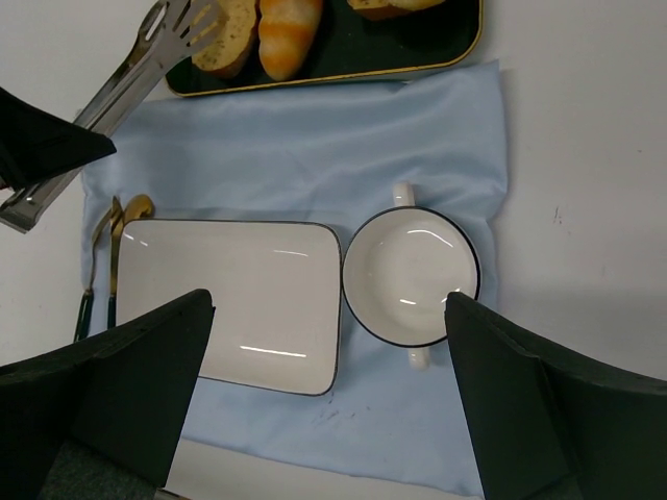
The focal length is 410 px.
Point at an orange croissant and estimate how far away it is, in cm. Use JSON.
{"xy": [288, 25], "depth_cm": 36.0}
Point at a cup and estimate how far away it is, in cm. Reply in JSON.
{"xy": [409, 255], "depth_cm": 33.9}
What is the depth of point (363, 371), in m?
0.368
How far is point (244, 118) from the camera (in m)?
0.398
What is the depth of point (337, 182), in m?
0.372
